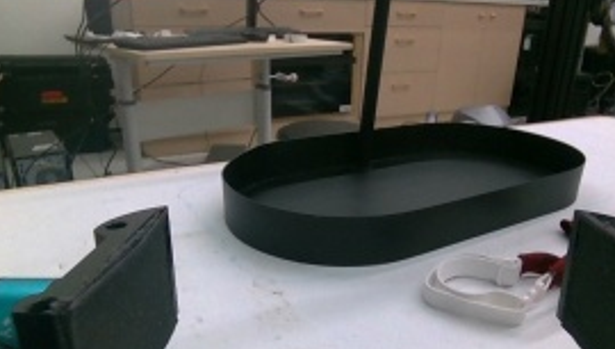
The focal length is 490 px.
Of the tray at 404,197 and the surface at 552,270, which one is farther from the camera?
the tray at 404,197
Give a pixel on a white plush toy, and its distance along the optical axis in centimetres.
no white plush toy in this image
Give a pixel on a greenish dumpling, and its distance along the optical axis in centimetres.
not in this picture
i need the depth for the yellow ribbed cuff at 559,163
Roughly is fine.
yellow ribbed cuff not visible
